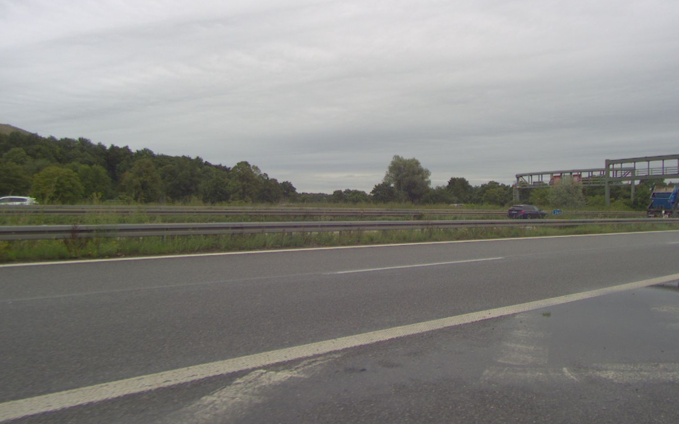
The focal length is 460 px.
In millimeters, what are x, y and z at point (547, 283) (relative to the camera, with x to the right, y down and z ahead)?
(3844, 1271, 8539)

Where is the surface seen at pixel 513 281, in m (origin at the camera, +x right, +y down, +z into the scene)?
(3.22, 1.24, 8.58)

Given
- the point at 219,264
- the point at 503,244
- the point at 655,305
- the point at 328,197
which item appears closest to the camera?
the point at 655,305

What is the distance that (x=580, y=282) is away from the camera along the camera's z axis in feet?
28.9

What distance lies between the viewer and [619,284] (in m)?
8.62

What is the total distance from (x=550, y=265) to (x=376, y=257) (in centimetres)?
412

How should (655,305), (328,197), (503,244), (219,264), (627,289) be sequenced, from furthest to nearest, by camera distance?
(328,197) > (503,244) > (219,264) > (627,289) > (655,305)

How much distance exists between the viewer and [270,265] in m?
9.66

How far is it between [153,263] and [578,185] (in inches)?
2394

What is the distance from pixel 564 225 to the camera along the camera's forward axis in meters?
23.9

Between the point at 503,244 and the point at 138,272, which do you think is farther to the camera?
the point at 503,244

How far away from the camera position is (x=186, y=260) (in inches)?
395

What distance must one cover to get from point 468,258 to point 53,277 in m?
8.98

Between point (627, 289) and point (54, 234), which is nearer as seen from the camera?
point (627, 289)

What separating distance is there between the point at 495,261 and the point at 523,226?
11260 mm

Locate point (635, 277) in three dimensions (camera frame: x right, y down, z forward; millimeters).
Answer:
(6067, 1289, 9464)

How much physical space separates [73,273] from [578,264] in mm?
10908

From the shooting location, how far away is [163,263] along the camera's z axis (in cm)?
968

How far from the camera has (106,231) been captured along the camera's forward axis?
37.6 feet

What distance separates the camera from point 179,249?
11.8m

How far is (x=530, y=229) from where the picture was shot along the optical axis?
859 inches

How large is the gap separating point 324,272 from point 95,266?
14.7 ft

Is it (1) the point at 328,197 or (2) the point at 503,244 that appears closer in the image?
(2) the point at 503,244
